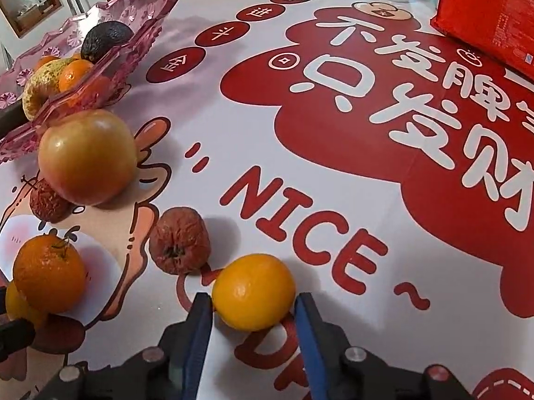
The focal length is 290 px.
> I need the actual distance from the pink bowl at (144, 7) to the tangerine at (77, 68), not the on-screen one. Answer in a sentence.
The real-world distance between the pink bowl at (144, 7) and the tangerine at (77, 68) is approximately 14.3 centimetres.
> The orange at (253, 295): how wide? Answer in a sentence.
The real-world width of the orange at (253, 295) is close to 3.4 centimetres.
> Compare the pink bowl at (144, 7) with the orange at (253, 295): which one is closer to the camera? Answer in a sentence.
In the comparison between the pink bowl at (144, 7) and the orange at (253, 295), the closer to the camera is the orange.
> What depth does the camera see the tangerine at (77, 68) at? Answer in a sentence.
Seen from the camera, the tangerine at (77, 68) lies at a depth of 15.7 centimetres.
